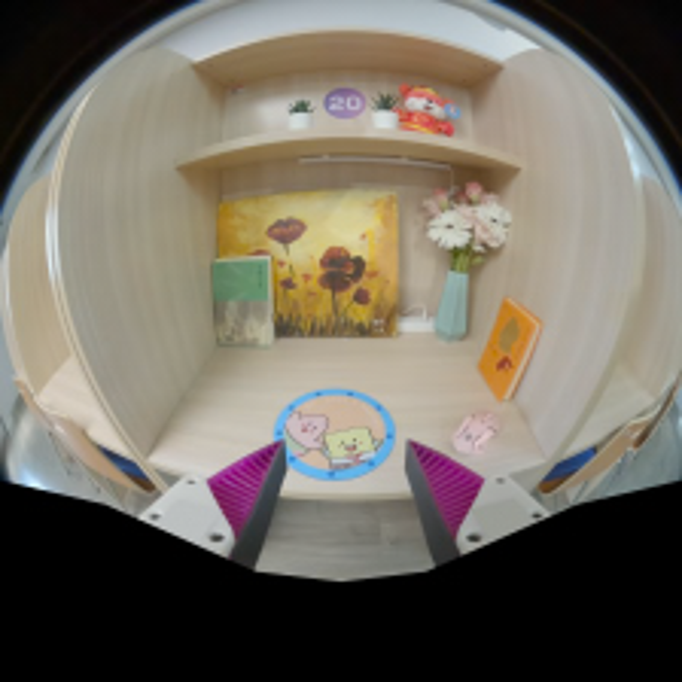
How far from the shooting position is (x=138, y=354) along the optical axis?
0.373 m

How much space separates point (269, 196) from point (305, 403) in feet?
1.747

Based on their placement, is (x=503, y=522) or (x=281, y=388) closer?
(x=503, y=522)

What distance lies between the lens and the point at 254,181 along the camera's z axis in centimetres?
62.5

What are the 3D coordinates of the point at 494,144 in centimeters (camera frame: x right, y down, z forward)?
(38.2, -48.7, 43.3)

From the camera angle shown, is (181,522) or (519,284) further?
(519,284)

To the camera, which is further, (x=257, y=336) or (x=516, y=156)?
(x=257, y=336)

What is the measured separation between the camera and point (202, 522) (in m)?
0.066

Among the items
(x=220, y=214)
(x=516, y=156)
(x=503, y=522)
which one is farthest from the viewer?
(x=220, y=214)

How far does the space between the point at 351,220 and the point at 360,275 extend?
14.6cm

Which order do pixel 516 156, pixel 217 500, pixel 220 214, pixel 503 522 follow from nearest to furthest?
pixel 503 522, pixel 217 500, pixel 516 156, pixel 220 214

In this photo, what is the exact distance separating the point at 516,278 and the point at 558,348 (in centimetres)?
20.2

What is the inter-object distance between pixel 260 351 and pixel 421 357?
0.420 metres

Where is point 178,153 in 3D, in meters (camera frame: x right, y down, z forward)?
(-0.351, -0.400, 0.373)

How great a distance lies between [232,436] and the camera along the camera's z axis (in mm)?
434

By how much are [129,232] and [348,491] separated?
0.548m

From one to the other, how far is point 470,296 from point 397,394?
407 mm

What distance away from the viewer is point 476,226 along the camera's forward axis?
0.510 metres

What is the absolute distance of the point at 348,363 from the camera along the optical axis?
63.7 centimetres

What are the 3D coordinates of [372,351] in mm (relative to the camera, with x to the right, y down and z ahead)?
(80, 29, 678)

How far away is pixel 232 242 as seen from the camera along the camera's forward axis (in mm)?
663

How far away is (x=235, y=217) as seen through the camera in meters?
0.639

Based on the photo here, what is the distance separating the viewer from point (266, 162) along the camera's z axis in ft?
1.954
